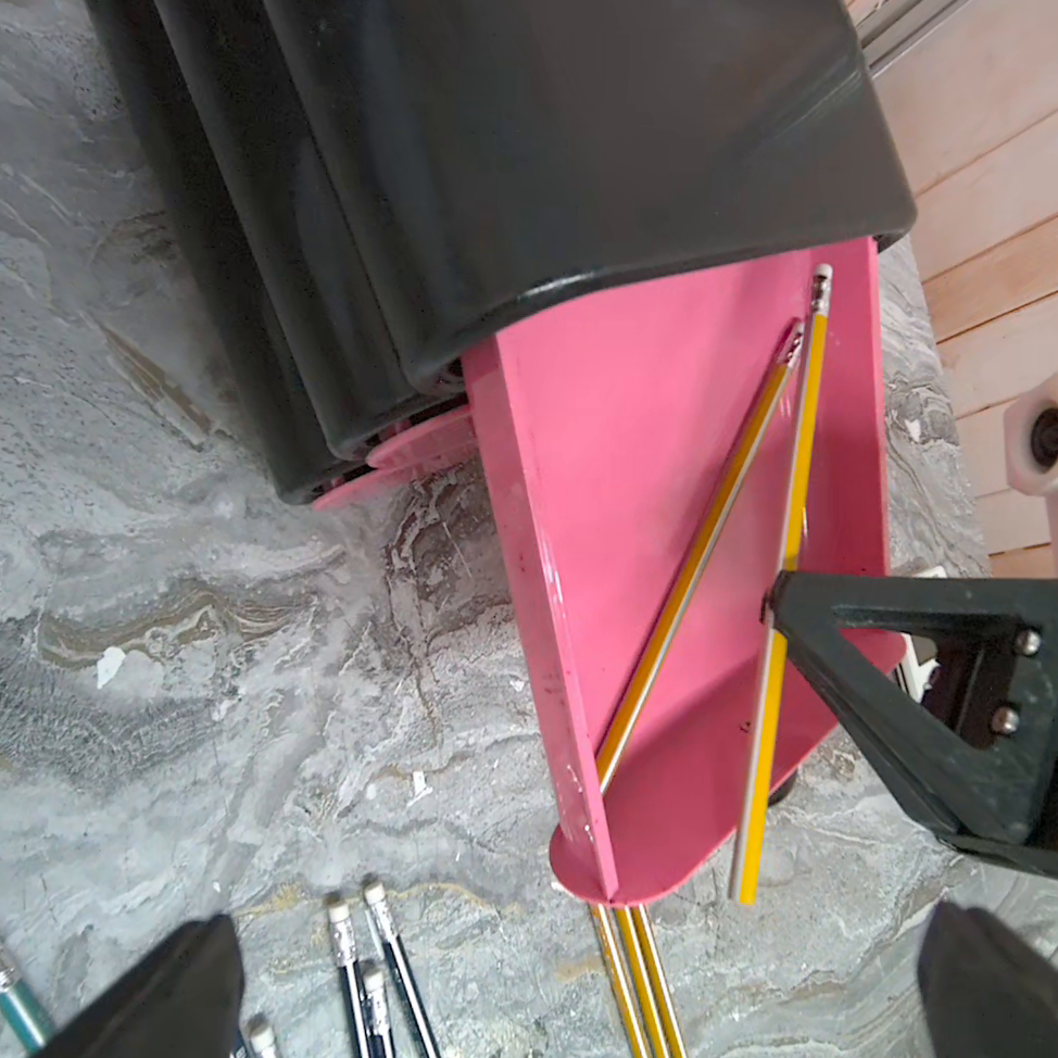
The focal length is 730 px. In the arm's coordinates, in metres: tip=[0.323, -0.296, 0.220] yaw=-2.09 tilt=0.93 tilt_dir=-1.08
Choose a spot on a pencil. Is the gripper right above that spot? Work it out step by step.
Pencil: pixel (821, 278)
Going straight down, the gripper lands at: (246, 819)
Gap right in the picture: about 0.145 m
Gap up in the picture: about 0.174 m
Picture right, in the arm's axes = (cos(yaw), sin(yaw)) = (cos(-2.09), sin(-2.09)) = (-0.496, -0.868)
Picture up, in the arm's axes = (-sin(yaw), cos(yaw)) = (0.868, -0.496)
Move = gap right * picture right + gap up * picture up = 0.145 * (-0.496, -0.868) + 0.174 * (0.868, -0.496) = (0.079, -0.212) m
New position = tip + move = (0.323, -0.296) + (0.079, -0.212) = (0.402, -0.508) m
Distance to move = sqrt(0.079^2 + (-0.212)^2) = 0.226 m
Lined up (within 0.02 m)? 0.226 >= 0.02, so no
